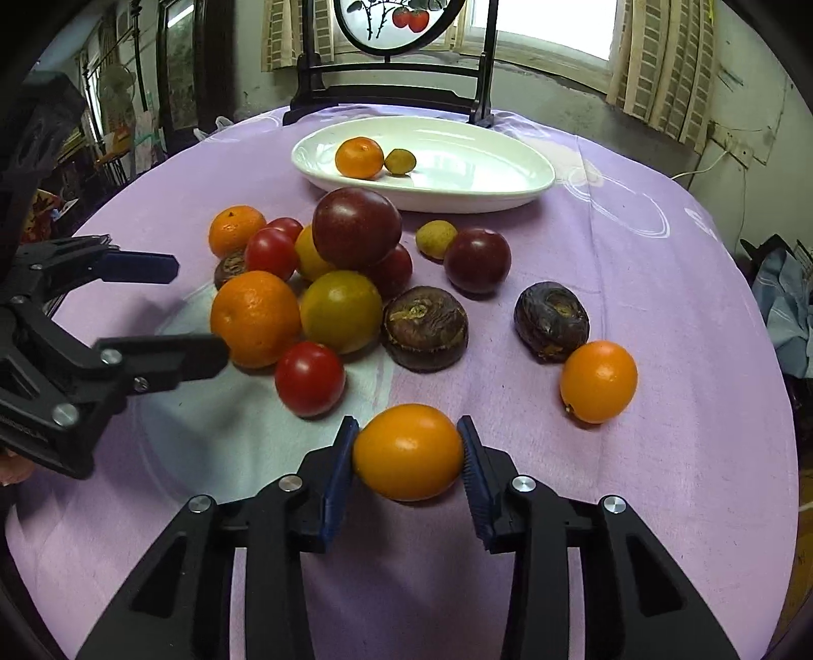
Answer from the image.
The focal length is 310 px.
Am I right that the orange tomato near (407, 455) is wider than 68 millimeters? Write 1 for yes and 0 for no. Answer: 0
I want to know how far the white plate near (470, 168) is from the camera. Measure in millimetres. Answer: 285 millimeters
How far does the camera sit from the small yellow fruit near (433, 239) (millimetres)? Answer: 186 millimeters
